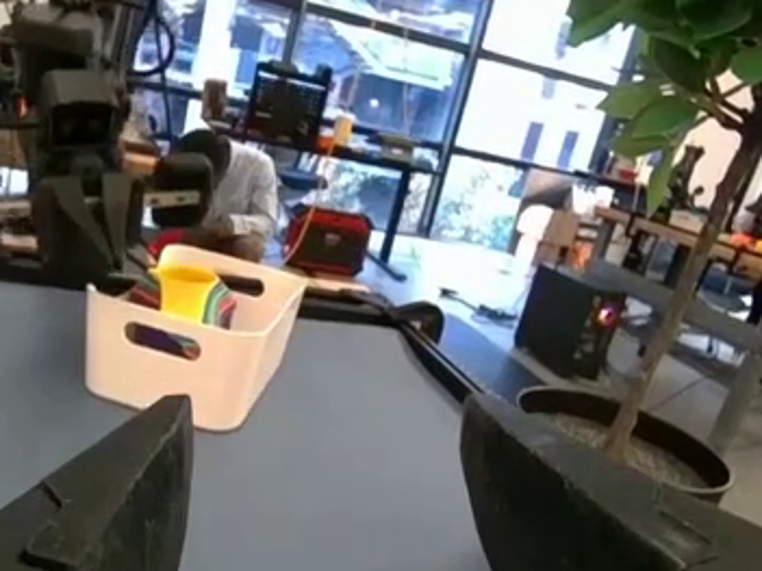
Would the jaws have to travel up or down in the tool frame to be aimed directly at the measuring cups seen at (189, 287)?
Down.
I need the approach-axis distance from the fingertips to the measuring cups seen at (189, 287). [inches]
16.7 inches.
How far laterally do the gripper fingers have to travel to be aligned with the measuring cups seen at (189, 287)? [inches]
Left by 3.3 inches.
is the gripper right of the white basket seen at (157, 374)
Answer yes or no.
Yes.
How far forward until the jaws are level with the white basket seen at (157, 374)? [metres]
0.352 metres.
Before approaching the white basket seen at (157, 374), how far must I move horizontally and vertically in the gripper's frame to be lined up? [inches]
Left by 3.9 inches, down by 6.0 inches.
